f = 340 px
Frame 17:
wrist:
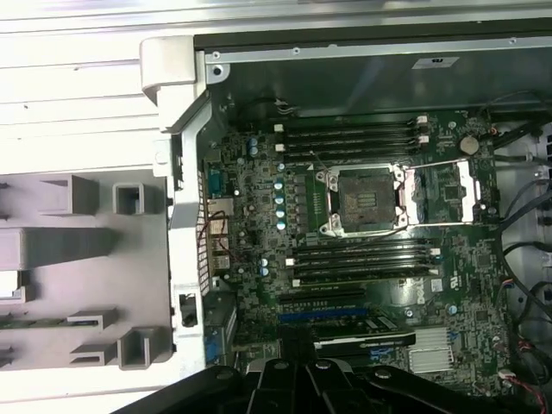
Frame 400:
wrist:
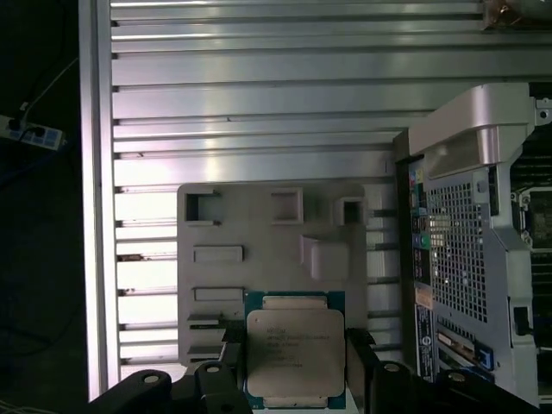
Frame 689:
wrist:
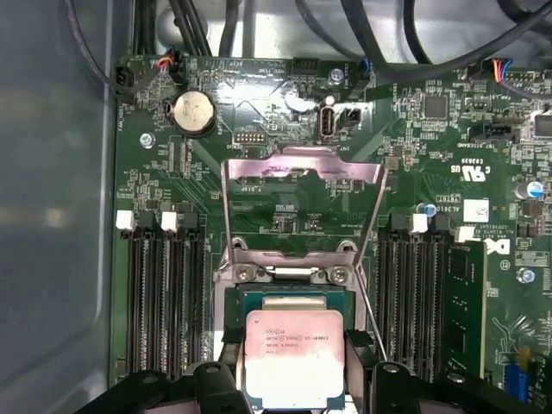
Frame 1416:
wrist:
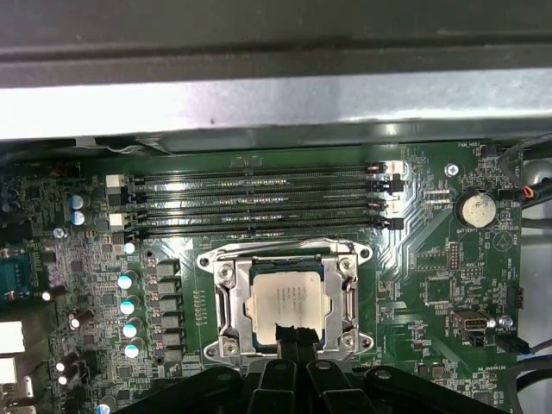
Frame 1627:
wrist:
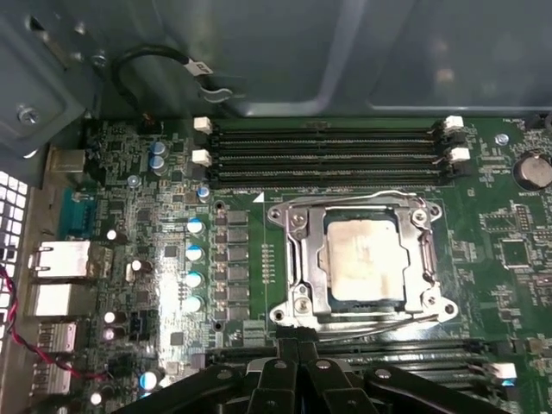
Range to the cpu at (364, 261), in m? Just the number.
0.187
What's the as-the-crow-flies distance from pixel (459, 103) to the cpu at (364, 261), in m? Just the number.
0.117
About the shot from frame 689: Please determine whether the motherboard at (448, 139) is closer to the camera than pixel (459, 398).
No.
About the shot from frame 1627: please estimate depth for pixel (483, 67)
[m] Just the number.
0.178
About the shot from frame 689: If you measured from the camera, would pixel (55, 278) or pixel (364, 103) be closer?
pixel (55, 278)
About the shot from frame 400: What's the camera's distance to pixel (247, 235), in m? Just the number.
0.392
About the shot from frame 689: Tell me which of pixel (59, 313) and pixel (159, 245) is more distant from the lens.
pixel (159, 245)
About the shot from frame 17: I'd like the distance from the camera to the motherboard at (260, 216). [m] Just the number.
0.359
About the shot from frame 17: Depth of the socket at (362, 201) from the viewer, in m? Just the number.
0.357
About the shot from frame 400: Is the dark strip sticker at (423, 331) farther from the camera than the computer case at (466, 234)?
Yes.
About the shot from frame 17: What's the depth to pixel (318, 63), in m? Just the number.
0.223
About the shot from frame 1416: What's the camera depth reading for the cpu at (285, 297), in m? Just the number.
0.198
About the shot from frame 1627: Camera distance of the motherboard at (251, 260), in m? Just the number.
0.191
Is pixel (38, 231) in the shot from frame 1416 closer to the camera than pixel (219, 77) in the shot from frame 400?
Yes.
